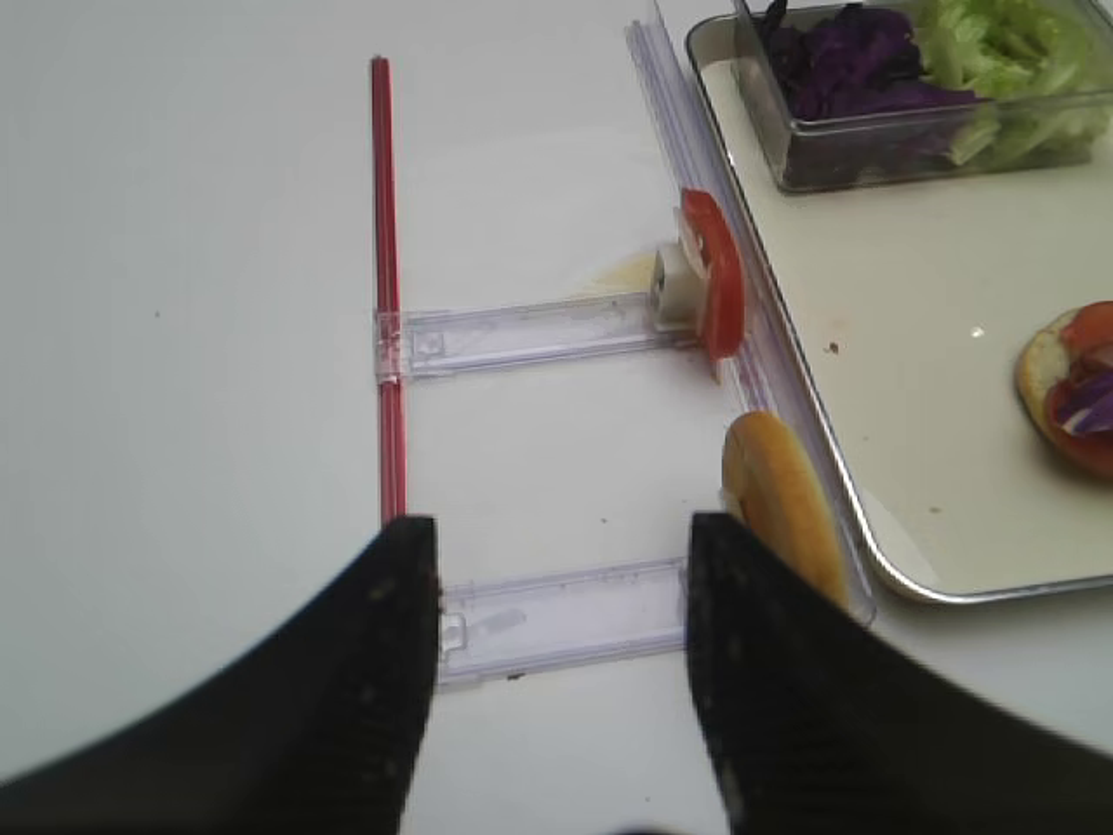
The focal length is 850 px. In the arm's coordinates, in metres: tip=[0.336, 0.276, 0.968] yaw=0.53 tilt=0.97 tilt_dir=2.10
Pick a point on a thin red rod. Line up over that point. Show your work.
Thin red rod: at (381, 277)
Where the gripper would land: (555, 804)
Offset right in the picture ≈ -0.087 m
Offset up in the picture ≈ 0.241 m
Picture right, in the arm's axes = (cos(yaw), sin(yaw)) = (cos(0.53), sin(0.53)) = (0.863, 0.506)
Picture up, in the arm's axes = (-sin(yaw), cos(yaw)) = (-0.506, 0.863)
Move = offset right · picture right + offset up · picture up = -0.087 · (0.863, 0.506) + 0.241 · (-0.506, 0.863) = (-0.197, 0.164) m
New position = tip + move = (0.336, 0.276) + (-0.197, 0.164) = (0.139, 0.440) m
Distance to move = √((-0.197)² + 0.164²) = 0.256 m
Lined up already (within 0.02 m)? 0.256 ≥ 0.02, so no
